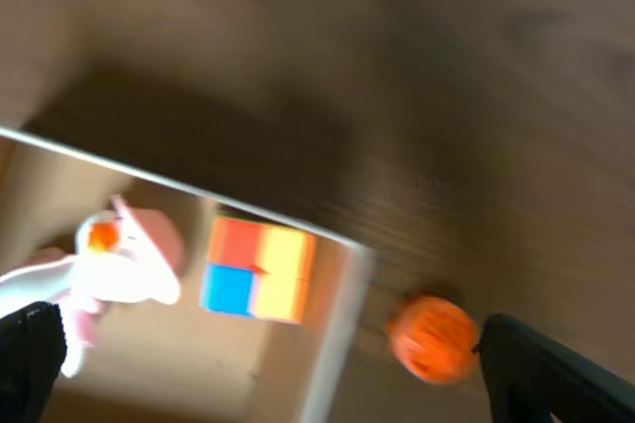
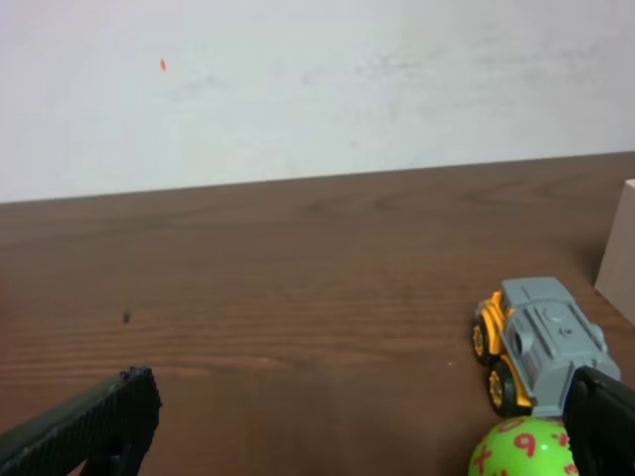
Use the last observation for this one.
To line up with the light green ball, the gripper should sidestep right.
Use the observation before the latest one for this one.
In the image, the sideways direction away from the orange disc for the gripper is left.
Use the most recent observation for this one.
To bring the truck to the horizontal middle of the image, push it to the left.
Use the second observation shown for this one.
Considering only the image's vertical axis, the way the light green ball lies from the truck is down.
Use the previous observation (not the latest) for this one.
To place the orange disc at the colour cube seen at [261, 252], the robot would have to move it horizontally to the left in the image.
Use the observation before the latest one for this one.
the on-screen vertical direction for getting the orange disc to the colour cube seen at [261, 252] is up
